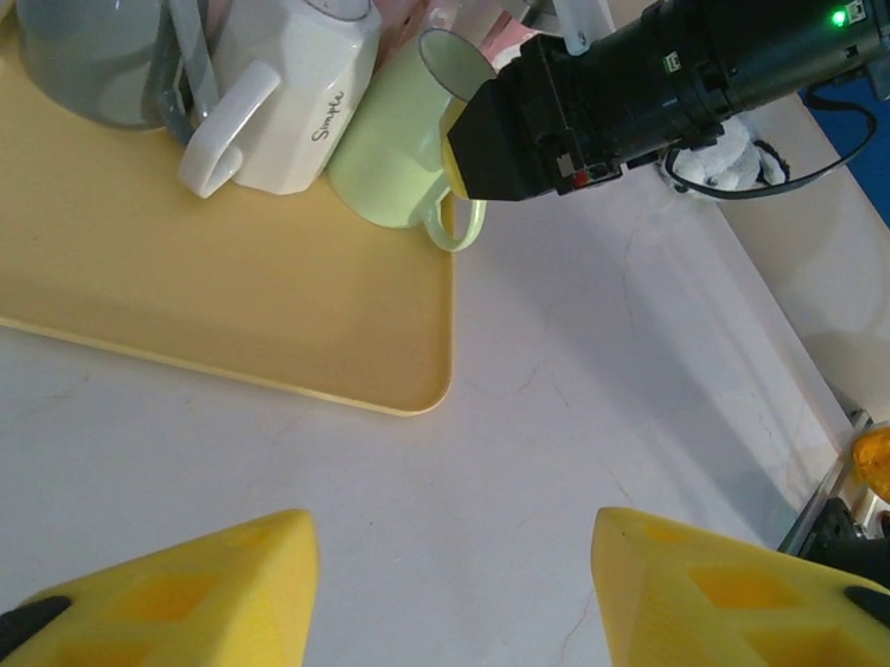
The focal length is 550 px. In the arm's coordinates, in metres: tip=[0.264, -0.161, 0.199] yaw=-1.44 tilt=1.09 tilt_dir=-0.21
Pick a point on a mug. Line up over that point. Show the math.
Mug: at (387, 174)
Where the gripper would land: (218, 609)
Gap right in the picture ≈ 0.040 m
Gap up in the picture ≈ 0.234 m
Picture right, in the arm's axes = (cos(yaw), sin(yaw)) = (cos(-1.44), sin(-1.44)) = (0.130, -0.991)
Picture up, in the arm's axes = (-sin(yaw), cos(yaw)) = (0.991, 0.130)
Move = gap right * picture right + gap up * picture up = 0.040 * (0.130, -0.991) + 0.234 * (0.991, 0.130) = (0.237, -0.009) m
New position = tip + move = (0.264, -0.161) + (0.237, -0.009) = (0.501, -0.170) m
Distance to move = sqrt(0.237^2 + (-0.009)^2) = 0.237 m
Lined up already (within 0.02 m)? 0.237 >= 0.02, so no
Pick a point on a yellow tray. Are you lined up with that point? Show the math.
Yellow tray: at (282, 292)
Where the gripper would land: (218, 609)
Gap right in the picture ≈ 0.001 m
Gap up in the picture ≈ 0.158 m
Picture right, in the arm's axes = (cos(yaw), sin(yaw)) = (cos(-1.44), sin(-1.44)) = (0.130, -0.991)
Picture up, in the arm's axes = (-sin(yaw), cos(yaw)) = (0.991, 0.130)
Move = gap right * picture right + gap up * picture up = 0.001 * (0.130, -0.991) + 0.158 * (0.991, 0.130) = (0.157, 0.020) m
New position = tip + move = (0.264, -0.161) + (0.157, 0.020) = (0.421, -0.141) m
Distance to move = sqrt(0.157^2 + 0.020^2) = 0.158 m
Lined up (within 0.02 m)? 0.158 >= 0.02, so no
